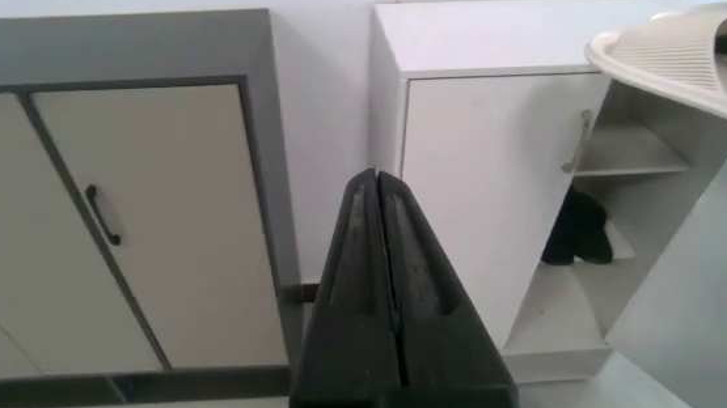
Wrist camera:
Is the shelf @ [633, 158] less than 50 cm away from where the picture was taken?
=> no
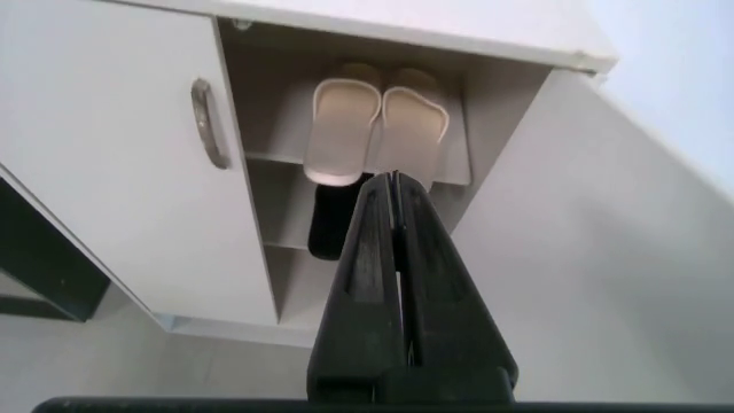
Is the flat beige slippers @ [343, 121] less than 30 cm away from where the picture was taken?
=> no
